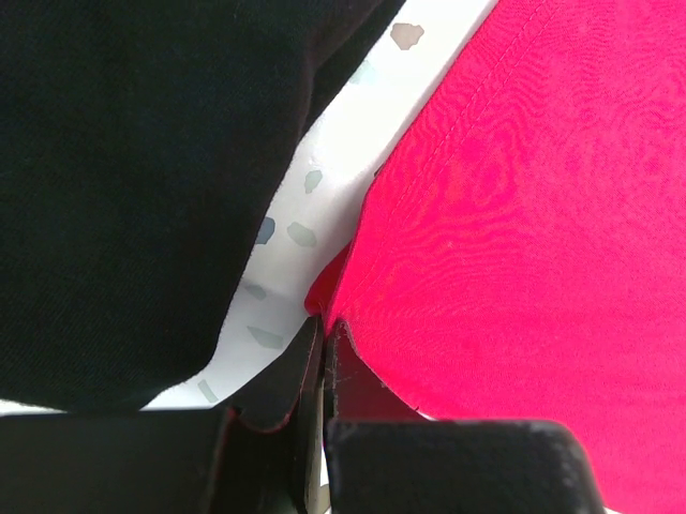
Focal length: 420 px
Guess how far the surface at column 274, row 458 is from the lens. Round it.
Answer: Roughly 0.05 meters.
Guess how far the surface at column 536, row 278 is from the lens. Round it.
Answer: Roughly 0.17 meters.
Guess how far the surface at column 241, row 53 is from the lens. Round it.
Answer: Roughly 0.07 meters.
